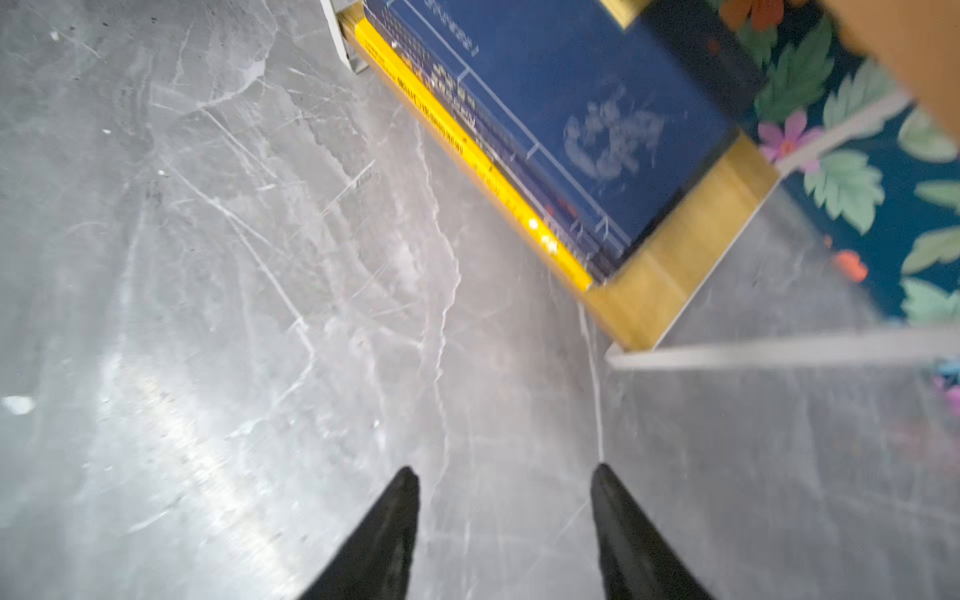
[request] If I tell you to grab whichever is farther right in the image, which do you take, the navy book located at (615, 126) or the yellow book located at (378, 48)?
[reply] the navy book
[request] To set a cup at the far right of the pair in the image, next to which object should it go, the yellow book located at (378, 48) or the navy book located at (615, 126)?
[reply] the navy book
